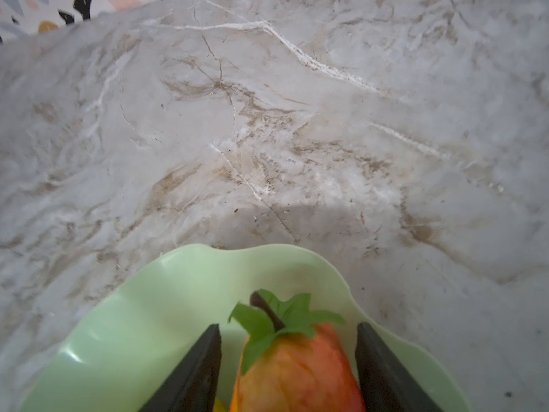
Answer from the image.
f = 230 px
The fruit bowl near (143, 285) is how far from the camera (inches)? Answer in JSON. -> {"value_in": 5.4}
What distance is the leafy red-orange fruit near (296, 374) from the camera at (inches)? Answer in JSON. -> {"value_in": 2.9}
Tell me which of point (464, 295) and point (407, 37) is more distant from the lens. Answer in JSON. -> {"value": "point (407, 37)"}
Which is the more distant of point (520, 347) and point (210, 31)? Answer in JSON. -> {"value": "point (210, 31)"}
